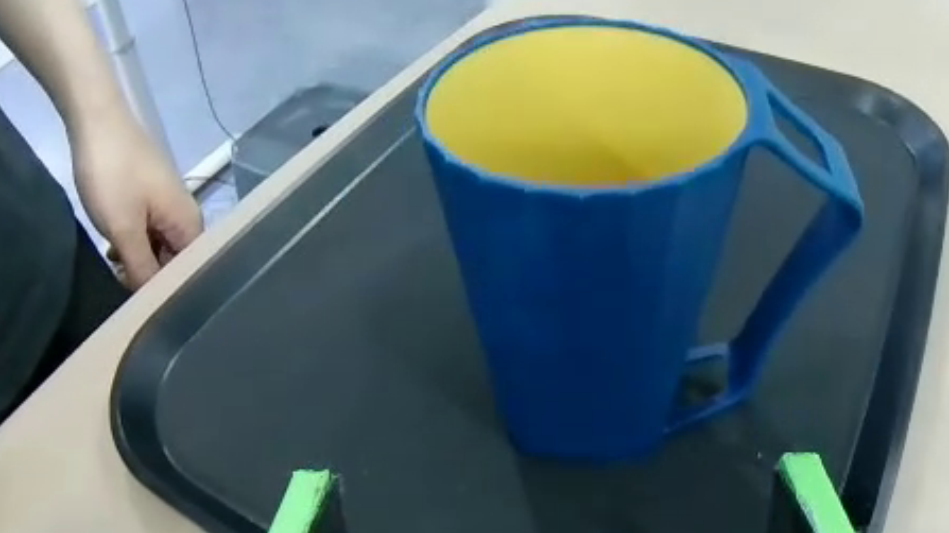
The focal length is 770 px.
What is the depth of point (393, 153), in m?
0.360
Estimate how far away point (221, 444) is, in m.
0.243
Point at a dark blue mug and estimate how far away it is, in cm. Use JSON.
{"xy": [589, 141], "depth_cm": 21.6}
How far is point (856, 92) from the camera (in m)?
0.377
